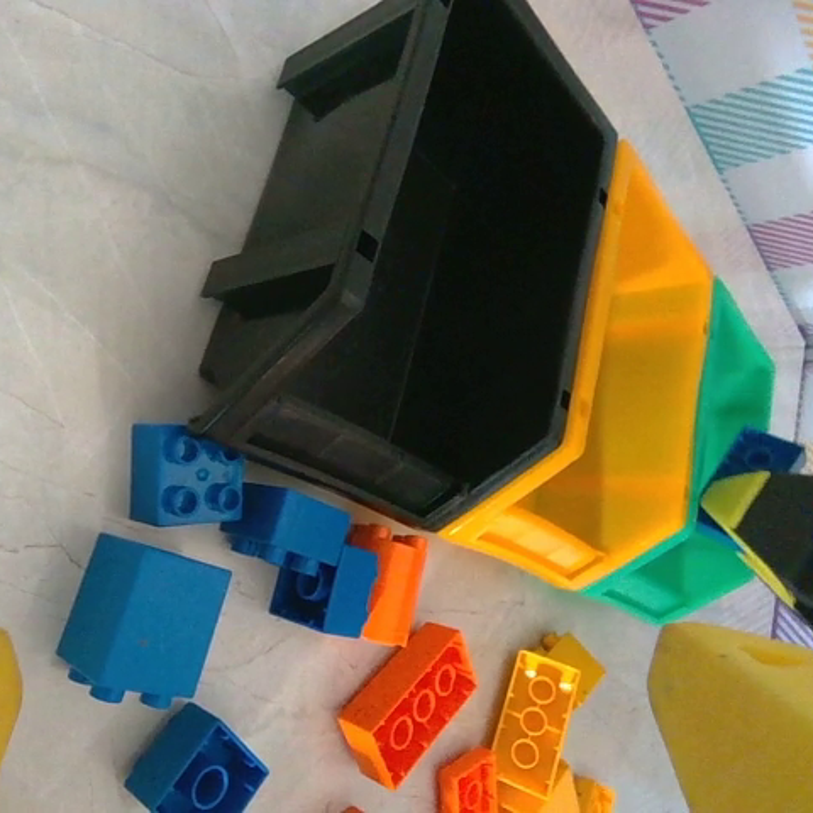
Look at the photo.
State the up/down offset of the orange lego @ column 422, row 686 from the gripper's pointing line in the gripper's own frame. Use centimeters. Reply in plain English. -> In the tool frame, the up-or-down offset from the tool line to the orange lego @ column 422, row 686 is 16.2 cm down.
Figure out the distance from the fingertips to the blue lego @ column 139, row 630. Use centimeters. Reply in plain English. -> Straight-line range from the fingertips to the blue lego @ column 139, row 630: 10.9 cm.
In this image, is the blue brick @ column 185, row 475 less than 30 cm from the tips of the fingers? -> yes
how far ahead along the gripper direction is the orange lego @ column 422, row 686
Use centimeters. Reply in plain English. -> Depth-wise, along the approach, the orange lego @ column 422, row 686 lies in front of the fingers by 13.7 cm.
how far is the orange lego @ column 422, row 686 off the gripper centerline, left or right? Use centimeters. Reply in plain English. -> The left-right offset of the orange lego @ column 422, row 686 with respect to the end effector is 4.1 cm to the right.
